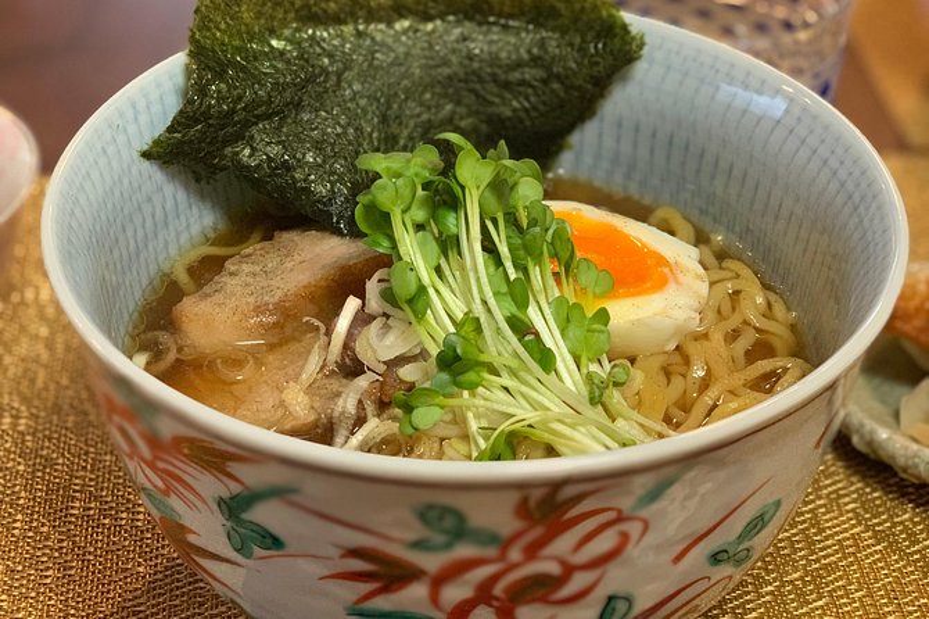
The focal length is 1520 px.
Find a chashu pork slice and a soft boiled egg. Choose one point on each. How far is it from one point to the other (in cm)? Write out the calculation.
Chashu pork slice: pixel (272, 331), depth ≈ 32.4 cm
Soft boiled egg: pixel (639, 278), depth ≈ 32.6 cm
Difference in the image plane ≈ 7.9 cm
Depth difference = 32.6 − 32.4 = 0.2 cm
Straight-line distance = √(difference in the image plane² + depth difference²) = √(7.9² + 0.2²) = 7.9 cm
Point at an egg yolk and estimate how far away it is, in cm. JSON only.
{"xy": [617, 256], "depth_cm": 33.0}
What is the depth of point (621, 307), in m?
0.317
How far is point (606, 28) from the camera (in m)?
0.345
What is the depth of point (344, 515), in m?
0.237
